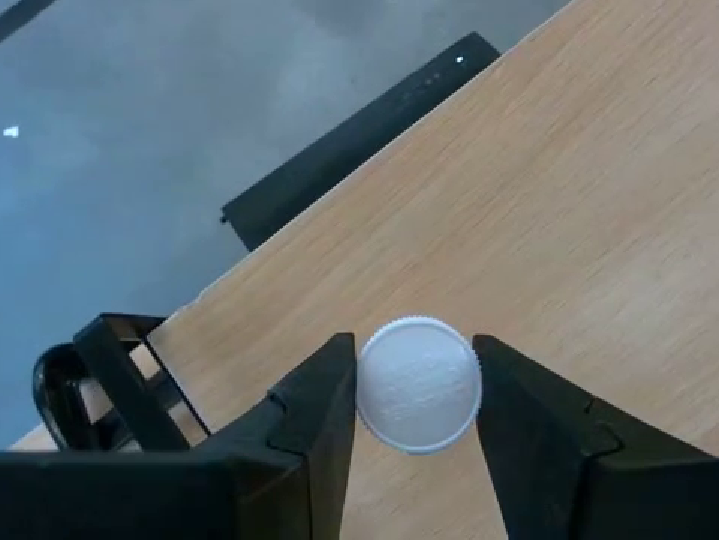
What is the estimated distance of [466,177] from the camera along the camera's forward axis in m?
0.159

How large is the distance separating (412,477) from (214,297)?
0.286ft

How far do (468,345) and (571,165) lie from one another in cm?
9.0

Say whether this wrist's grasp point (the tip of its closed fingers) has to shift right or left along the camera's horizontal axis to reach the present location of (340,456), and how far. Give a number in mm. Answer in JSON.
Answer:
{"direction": "left", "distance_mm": 17}

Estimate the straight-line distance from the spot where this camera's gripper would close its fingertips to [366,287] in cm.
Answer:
5.4

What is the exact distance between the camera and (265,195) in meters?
0.721

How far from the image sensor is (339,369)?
0.278 ft

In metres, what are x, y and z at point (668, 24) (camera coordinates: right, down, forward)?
(0.103, -0.082, 0.157)

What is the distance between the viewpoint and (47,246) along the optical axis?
45.80 inches

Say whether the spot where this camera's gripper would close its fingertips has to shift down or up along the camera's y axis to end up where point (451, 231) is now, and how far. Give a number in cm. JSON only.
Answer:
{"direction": "up", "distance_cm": 3.2}

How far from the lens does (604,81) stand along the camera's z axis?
0.517 ft

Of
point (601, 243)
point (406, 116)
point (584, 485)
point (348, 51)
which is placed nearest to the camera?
point (584, 485)

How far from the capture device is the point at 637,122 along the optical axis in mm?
155

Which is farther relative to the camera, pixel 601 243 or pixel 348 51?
pixel 348 51

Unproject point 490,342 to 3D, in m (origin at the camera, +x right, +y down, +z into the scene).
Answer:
(0.027, 0.015, 0.099)

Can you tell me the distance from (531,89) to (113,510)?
0.165 meters

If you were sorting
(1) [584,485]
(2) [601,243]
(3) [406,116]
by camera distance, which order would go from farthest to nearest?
(3) [406,116], (2) [601,243], (1) [584,485]

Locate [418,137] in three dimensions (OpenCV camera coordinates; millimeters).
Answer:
(20, -45, 163)

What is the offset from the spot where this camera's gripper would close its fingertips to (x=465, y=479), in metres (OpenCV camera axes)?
(0.019, 0.046, 0.043)

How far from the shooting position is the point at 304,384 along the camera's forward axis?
7.8 centimetres

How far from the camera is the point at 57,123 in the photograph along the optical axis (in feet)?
3.963

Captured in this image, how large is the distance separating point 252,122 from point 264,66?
14.1 centimetres

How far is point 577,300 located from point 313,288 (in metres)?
0.085

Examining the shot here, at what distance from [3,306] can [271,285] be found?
1277 millimetres

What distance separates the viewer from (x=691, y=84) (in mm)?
154

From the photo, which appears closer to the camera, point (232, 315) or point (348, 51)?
point (232, 315)
